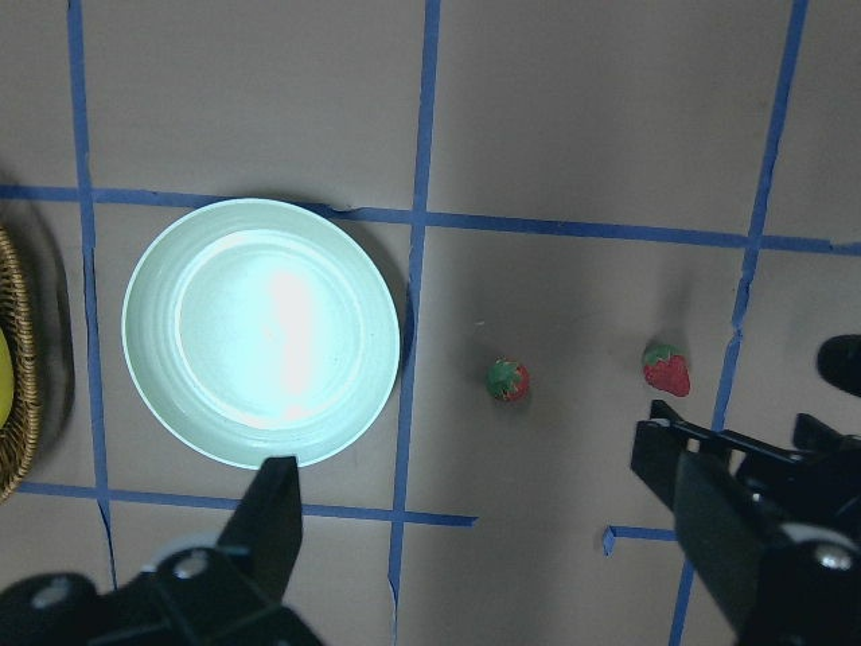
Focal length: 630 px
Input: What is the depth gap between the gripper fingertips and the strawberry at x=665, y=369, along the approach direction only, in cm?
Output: The strawberry at x=665, y=369 is 27.7 cm ahead.
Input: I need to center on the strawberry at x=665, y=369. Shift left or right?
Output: Right, judging by the image.
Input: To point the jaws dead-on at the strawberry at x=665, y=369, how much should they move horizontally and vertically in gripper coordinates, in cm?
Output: You'd move 13.8 cm right and 5.3 cm down.
